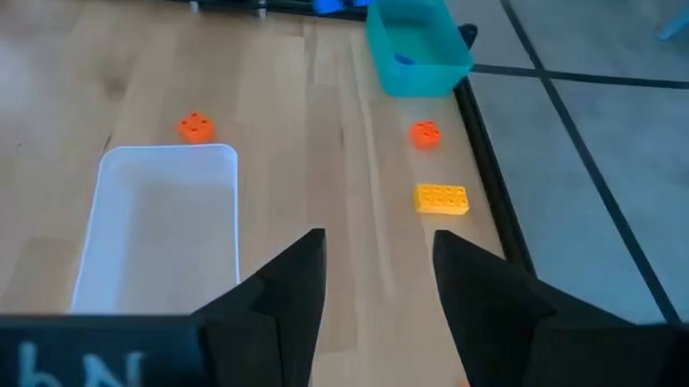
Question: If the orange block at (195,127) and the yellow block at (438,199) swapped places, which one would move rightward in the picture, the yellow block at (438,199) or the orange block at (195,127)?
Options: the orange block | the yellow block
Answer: the orange block

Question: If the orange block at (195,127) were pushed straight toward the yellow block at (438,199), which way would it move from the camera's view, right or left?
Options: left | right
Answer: right

